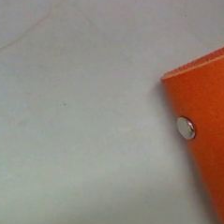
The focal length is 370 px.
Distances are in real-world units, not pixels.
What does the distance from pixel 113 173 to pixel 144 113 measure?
0.018 metres

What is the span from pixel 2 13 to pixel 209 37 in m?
0.053

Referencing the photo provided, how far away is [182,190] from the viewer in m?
0.104

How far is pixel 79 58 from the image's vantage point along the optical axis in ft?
0.317

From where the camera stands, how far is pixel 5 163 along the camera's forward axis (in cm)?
9.8

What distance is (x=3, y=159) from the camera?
0.098 metres

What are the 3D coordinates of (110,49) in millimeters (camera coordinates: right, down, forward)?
(0, -16, 97)

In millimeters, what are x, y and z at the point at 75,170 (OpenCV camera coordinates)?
(-9, 15, 100)

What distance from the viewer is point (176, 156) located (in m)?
0.103

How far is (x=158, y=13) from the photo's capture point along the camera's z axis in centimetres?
9.7

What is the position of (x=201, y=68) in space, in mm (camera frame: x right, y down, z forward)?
(22, -10, 88)

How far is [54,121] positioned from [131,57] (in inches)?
1.01

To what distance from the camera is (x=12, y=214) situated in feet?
0.329

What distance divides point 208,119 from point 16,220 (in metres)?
0.056

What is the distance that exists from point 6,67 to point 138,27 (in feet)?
0.113

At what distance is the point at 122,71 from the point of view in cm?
9.8

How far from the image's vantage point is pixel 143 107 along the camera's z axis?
0.100 meters
